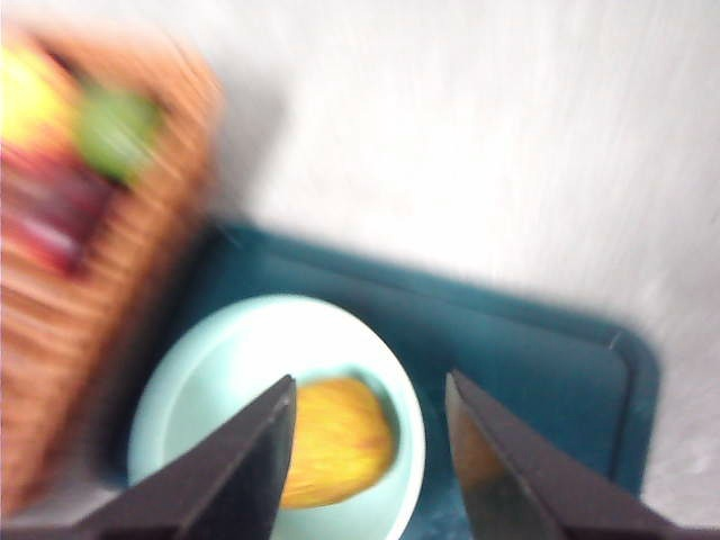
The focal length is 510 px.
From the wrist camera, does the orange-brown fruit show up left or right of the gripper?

left

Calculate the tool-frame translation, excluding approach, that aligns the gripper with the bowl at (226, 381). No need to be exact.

left: 0.07 m, down: 0.07 m

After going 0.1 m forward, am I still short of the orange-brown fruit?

no

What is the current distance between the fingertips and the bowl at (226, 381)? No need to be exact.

0.15 m

